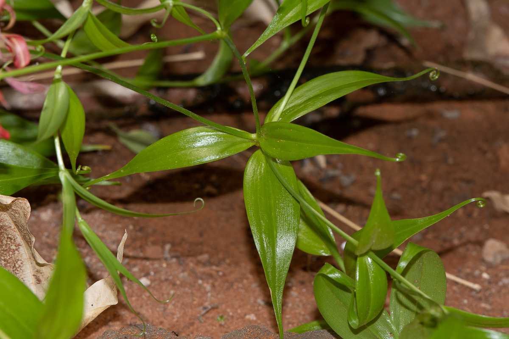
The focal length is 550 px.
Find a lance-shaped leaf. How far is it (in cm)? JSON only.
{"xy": [182, 152], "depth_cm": 28.2}
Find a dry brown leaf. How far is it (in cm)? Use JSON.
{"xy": [101, 293], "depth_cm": 27.3}
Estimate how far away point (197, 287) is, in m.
0.34
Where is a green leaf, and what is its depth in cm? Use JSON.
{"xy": [271, 220], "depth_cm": 27.8}
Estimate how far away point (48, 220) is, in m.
0.35
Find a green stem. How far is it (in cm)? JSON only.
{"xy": [158, 100], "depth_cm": 26.2}
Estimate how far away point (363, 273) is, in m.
0.26
